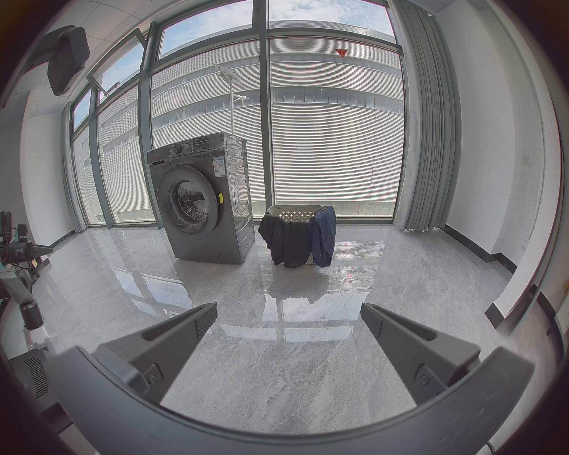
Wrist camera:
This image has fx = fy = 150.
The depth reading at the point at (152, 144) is 1.4 m.
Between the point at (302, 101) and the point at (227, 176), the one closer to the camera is the point at (227, 176).
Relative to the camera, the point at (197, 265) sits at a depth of 1.0 m.
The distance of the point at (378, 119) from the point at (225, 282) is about 2.0 m.
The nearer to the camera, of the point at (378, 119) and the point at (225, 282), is the point at (225, 282).
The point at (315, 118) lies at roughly 1.3 m from the camera.
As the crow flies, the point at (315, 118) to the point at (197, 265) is 1.7 m.
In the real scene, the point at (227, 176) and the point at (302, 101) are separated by 1.1 m, point to point.
